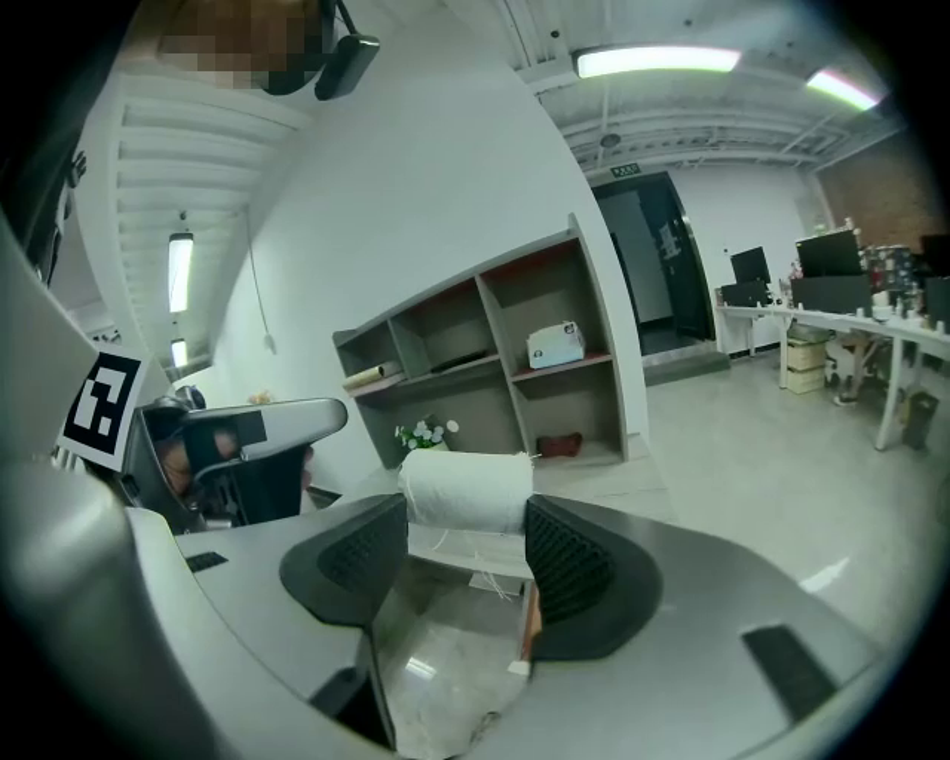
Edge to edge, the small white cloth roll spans 29mm.
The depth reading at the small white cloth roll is 77mm.
